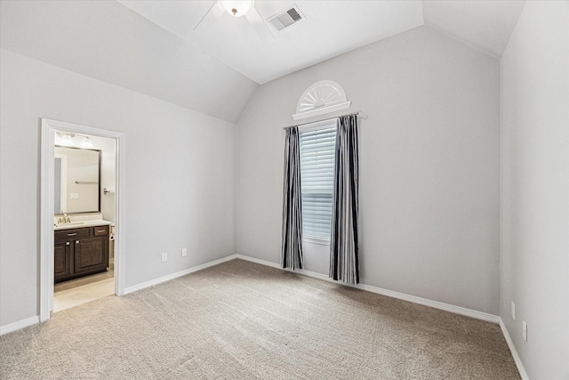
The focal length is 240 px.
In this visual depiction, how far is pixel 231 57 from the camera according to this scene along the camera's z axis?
336 cm

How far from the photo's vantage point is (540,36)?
1.44 m

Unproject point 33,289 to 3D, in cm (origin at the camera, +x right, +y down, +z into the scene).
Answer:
(-246, 98, 238)

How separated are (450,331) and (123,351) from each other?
284cm

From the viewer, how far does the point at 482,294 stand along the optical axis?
241cm

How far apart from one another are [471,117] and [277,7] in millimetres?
2210

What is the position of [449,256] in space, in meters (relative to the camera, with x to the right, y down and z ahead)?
(1.75, 0.71, 2.57)

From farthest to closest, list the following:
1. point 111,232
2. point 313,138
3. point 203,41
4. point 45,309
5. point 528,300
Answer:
point 111,232 → point 313,138 → point 203,41 → point 45,309 → point 528,300

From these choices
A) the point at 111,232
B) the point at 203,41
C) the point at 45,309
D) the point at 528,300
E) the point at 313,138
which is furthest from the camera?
the point at 111,232

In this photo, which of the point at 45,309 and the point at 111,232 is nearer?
the point at 45,309

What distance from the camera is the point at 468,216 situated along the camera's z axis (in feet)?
8.11

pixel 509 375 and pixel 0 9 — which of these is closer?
pixel 509 375

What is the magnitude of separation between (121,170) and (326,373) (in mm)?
3066

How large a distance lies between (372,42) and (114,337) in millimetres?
4193

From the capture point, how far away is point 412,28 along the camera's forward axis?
2.77 metres

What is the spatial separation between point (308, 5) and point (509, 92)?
1.97 metres

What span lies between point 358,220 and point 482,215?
125cm

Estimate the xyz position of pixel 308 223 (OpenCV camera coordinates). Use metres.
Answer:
(0.38, 0.52, 3.74)

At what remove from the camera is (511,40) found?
6.47 ft

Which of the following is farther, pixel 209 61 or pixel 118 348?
pixel 209 61

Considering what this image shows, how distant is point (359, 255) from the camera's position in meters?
3.14

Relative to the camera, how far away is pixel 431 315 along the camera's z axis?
2.50 metres

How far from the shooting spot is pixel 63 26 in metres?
2.30
